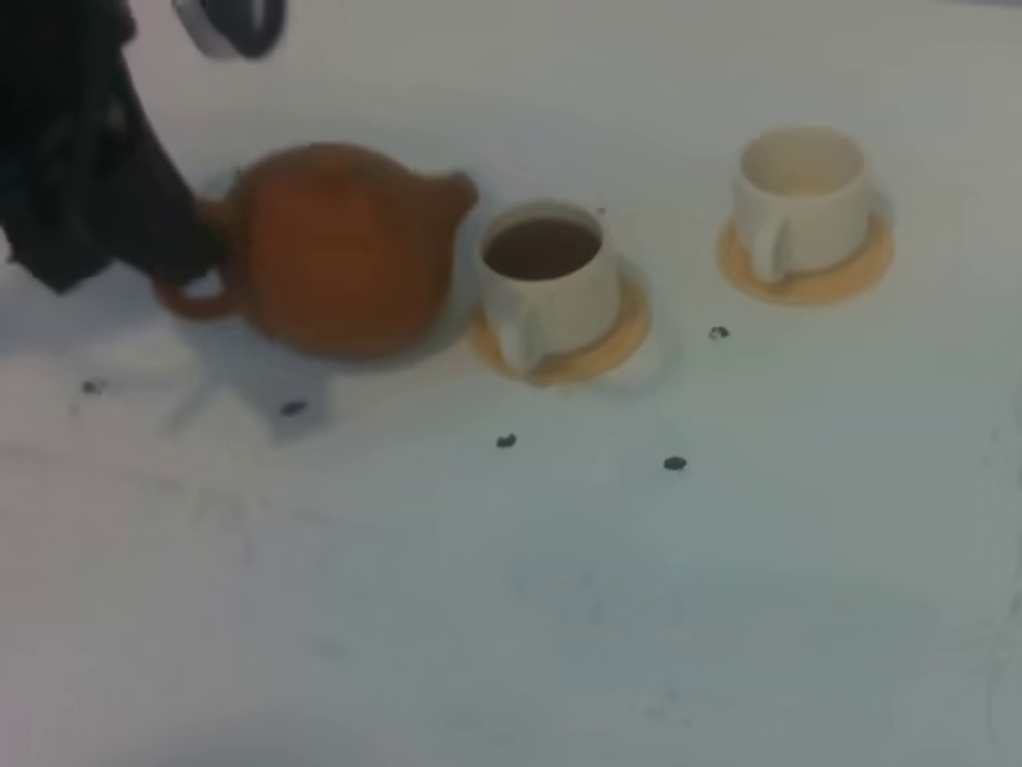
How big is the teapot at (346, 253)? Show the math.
True size ~ 8.5 cm
Opposite edges: (218, 220), (448, 279)
Size in pixels = sqrt((448 - 218)**2 + (279 - 220)**2) = 237 px
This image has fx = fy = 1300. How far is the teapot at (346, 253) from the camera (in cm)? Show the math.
Distance from the camera = focal length * true size / size in pixels = 1300 * 8.5 / 237 = 46.6 cm
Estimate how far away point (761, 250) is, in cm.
52.5
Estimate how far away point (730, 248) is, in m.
0.558
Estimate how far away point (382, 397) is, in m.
0.520
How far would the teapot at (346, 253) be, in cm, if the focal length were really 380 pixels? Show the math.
Distance from the camera = focal length * true size / size in pixels = 380 * 8.5 / 237 = 13.6 cm
